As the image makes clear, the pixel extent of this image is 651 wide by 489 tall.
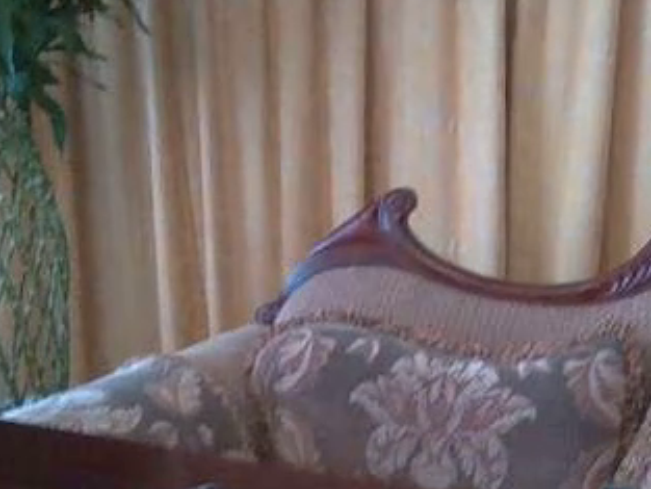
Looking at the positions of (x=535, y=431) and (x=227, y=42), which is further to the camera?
(x=227, y=42)

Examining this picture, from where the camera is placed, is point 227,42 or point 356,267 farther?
point 227,42

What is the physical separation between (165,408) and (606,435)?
2.392 ft

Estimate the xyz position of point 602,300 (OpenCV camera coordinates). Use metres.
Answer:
(0.515, 0.105, 1.487)

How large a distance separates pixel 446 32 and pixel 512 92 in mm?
243

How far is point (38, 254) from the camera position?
2.097 metres

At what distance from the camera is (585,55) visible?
6.492 ft

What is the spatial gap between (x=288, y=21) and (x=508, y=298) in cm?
115.9

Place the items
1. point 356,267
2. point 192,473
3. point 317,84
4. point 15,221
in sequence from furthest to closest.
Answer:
point 317,84
point 15,221
point 356,267
point 192,473

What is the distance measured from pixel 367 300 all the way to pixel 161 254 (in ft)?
3.751

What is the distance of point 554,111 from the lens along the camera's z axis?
6.713ft

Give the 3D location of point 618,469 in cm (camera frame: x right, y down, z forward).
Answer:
(46.6, 35.6, 124.3)

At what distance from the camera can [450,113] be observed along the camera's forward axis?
2.168 m

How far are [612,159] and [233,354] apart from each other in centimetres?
104.3

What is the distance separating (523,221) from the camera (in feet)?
6.917

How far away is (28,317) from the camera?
211.0 cm

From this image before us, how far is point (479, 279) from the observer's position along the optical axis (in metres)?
1.625

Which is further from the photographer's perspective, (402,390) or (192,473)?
(402,390)

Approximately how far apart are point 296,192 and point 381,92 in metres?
0.383

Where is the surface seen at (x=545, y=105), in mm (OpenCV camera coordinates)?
(556, -349, 2055)

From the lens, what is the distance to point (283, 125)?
93.96 inches

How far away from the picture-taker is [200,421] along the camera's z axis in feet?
4.576

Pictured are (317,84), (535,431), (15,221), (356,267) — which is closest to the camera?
(535,431)
